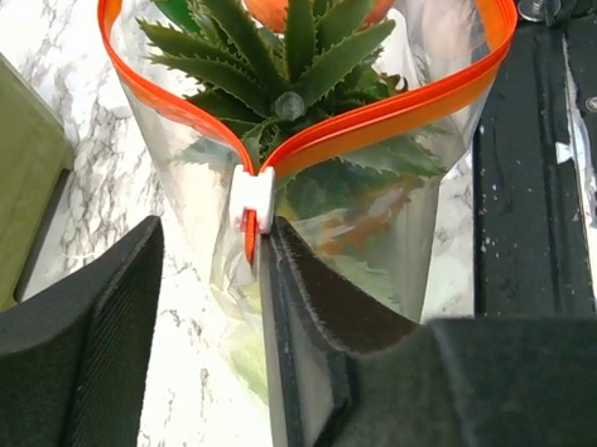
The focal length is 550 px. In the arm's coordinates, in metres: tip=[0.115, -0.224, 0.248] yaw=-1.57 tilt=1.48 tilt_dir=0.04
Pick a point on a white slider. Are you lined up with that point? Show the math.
White slider: at (251, 197)
Spot straight below the gripper: (355, 395)
Error right in the picture ≈ 0.017 m (measured parallel to the ground, though from here the point appears left of the landing spot)
Error up in the picture ≈ -0.002 m
Picture right, in the arm's axes = (cos(yaw), sin(yaw)) = (cos(-1.57), sin(-1.57)) = (0.001, -1.000)
Picture up, in the arm's axes = (-sin(yaw), cos(yaw)) = (1.000, 0.001)
Move = error right * picture right + error up * picture up = 0.017 * (0.001, -1.000) + (-0.002) * (1.000, 0.001) = (-0.002, -0.017) m
Goal = tip + move = (0.115, -0.224) + (-0.002, -0.017) = (0.113, -0.241) m
Distance to move = sqrt((-0.002)^2 + (-0.017)^2) = 0.017 m
Lined up (within 0.02 m)? 0.017 < 0.02, so yes
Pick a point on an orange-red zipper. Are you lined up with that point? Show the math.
Orange-red zipper: at (404, 110)
Spot straight below the gripper: (355, 395)
Error right in the picture ≈ 0.056 m
Error up in the picture ≈ 0.020 m
Picture right, in the arm's axes = (cos(yaw), sin(yaw)) = (cos(-1.57), sin(-1.57)) = (0.001, -1.000)
Picture up, in the arm's axes = (-sin(yaw), cos(yaw)) = (1.000, 0.001)
Move = error right * picture right + error up * picture up = 0.056 * (0.001, -1.000) + 0.020 * (1.000, 0.001) = (0.020, -0.056) m
Goal = tip + move = (0.115, -0.224) + (0.020, -0.056) = (0.135, -0.280) m
Distance to move = sqrt(0.020^2 + (-0.056)^2) = 0.059 m
Lined up (within 0.02 m)? 0.059 >= 0.02, so no
